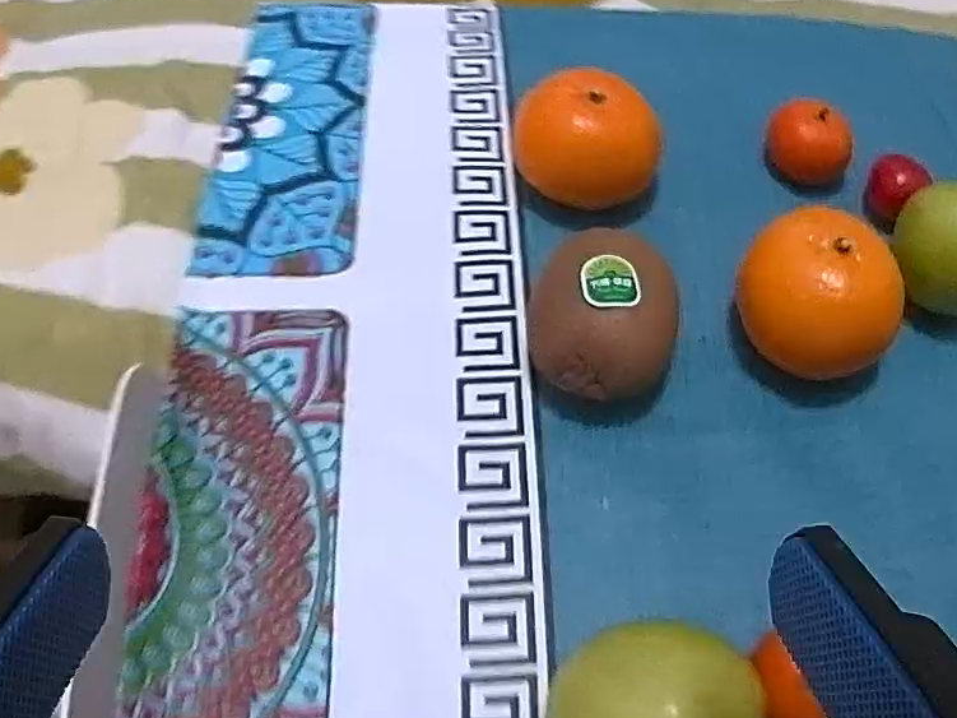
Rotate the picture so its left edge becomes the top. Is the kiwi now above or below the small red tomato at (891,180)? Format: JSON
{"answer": "above"}

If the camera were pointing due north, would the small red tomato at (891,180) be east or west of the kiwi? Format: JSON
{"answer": "east"}

